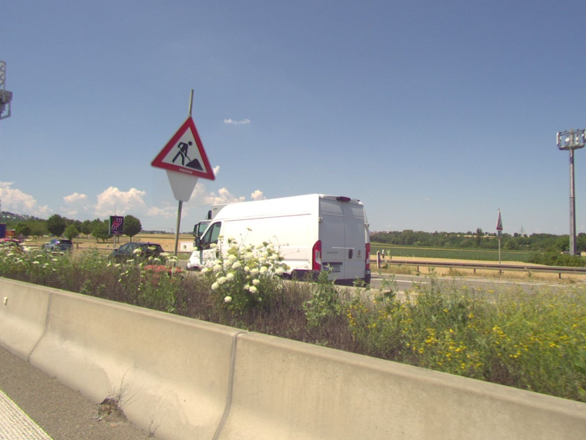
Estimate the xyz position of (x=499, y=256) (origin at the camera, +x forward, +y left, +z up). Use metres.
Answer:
(21.14, -10.76, -1.85)

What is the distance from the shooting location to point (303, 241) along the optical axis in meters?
8.81

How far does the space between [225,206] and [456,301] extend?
45.7 ft

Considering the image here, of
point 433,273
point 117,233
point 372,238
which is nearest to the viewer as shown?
point 433,273

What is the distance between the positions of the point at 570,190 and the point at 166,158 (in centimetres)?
8526

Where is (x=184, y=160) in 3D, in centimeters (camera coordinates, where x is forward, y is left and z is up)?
(726, 187, 99)

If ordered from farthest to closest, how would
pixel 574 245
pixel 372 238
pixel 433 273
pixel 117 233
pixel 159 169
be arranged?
pixel 574 245
pixel 117 233
pixel 372 238
pixel 159 169
pixel 433 273

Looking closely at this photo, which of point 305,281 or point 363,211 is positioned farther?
point 305,281

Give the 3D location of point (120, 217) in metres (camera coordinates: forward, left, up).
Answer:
(58.53, 23.79, 0.26)

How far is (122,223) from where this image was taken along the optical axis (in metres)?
58.6

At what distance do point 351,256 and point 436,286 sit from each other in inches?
165

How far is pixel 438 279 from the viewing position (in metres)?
3.56

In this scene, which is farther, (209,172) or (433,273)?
(209,172)

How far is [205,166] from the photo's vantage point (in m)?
7.51

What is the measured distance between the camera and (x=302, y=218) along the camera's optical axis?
29.3 feet

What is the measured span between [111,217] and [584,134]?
79796 millimetres

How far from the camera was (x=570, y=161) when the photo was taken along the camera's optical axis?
7417 centimetres

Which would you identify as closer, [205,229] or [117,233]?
[205,229]

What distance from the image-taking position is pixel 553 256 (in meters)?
72.1

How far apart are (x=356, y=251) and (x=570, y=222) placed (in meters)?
82.2

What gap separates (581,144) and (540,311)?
79668 mm

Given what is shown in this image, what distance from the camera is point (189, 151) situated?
7382 millimetres

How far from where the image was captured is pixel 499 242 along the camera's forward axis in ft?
69.3
